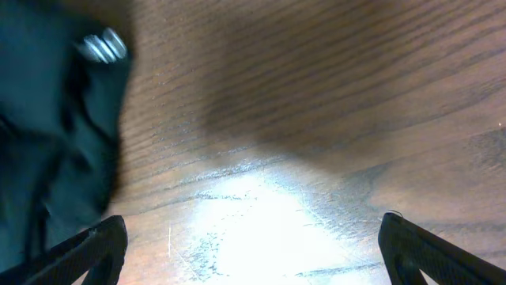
**Question:** Say whether the arm needs to shift left or right to align with the dark fabric at (62, 91).
(1) left
(2) right
**Answer:** 1

**Question:** how far is the dark fabric at (62, 91) in front of gripper along the direction its pointing
(1) 144 mm
(2) 74 mm
**Answer:** 2

**Question:** Is the dark fabric at (62, 91) higher or lower than the gripper's aim point in the wrist camera, and by what distance?
(1) up 36 mm
(2) down 36 mm
**Answer:** 1

